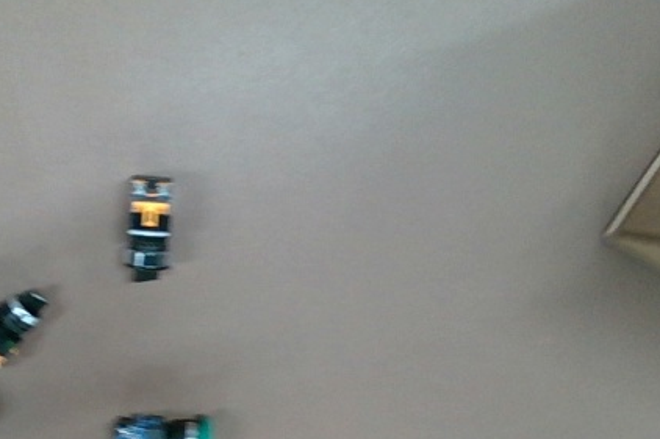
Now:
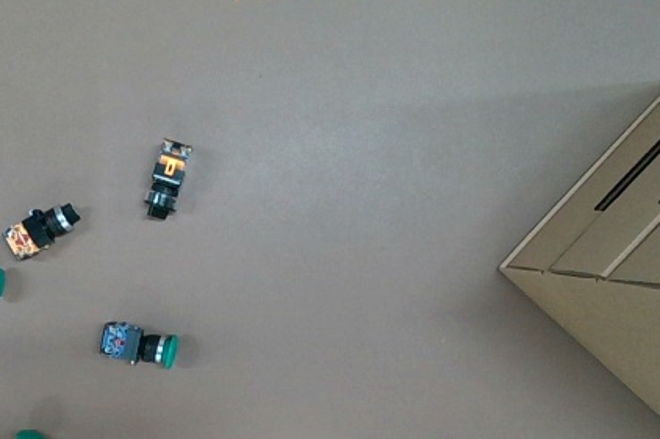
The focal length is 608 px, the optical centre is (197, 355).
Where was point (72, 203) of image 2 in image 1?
[31, 288]
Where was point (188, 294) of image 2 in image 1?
[209, 361]
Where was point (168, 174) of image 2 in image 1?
[147, 225]
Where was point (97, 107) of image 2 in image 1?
[29, 150]
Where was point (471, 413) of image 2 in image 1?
[590, 416]
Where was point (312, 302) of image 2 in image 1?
[368, 333]
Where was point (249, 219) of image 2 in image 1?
[266, 249]
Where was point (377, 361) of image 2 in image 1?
[464, 384]
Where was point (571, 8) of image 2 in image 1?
out of view
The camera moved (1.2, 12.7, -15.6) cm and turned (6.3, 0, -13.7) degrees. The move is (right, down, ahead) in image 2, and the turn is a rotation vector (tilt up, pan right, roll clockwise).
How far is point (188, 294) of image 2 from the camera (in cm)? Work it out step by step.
In image 1: (209, 361)
Lens distortion: small
Without the rotation = (209, 361) rotated by (-6.3, 0, 13.7) degrees = (199, 430)
Shift in y = 430 - 294 = 136 px
Pixels from centre = 430 - 355 = 75 px
Depth = (focal length * move down - pixels from centre * move ahead) / shift = (608 * 12.7 - 75 * (-15.6)) / 136 = (7721.6 - (-1170)) / 136 = 8891.6 / 136 = 65.4 cm
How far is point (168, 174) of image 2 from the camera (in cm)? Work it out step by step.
In image 1: (147, 225)
Lens distortion: small
Without the rotation = (147, 225) rotated by (-6.3, 0, 13.7) degrees = (172, 285)
Shift in y = 285 - 174 = 111 px
Pixels from centre = 285 - 355 = -70 px
Depth = (focal length * move down - pixels from centre * move ahead) / shift = (608 * 12.7 - (-70) * (-15.6)) / 111 = (7721.6 - 1092) / 111 = 6629.6 / 111 = 59.7 cm
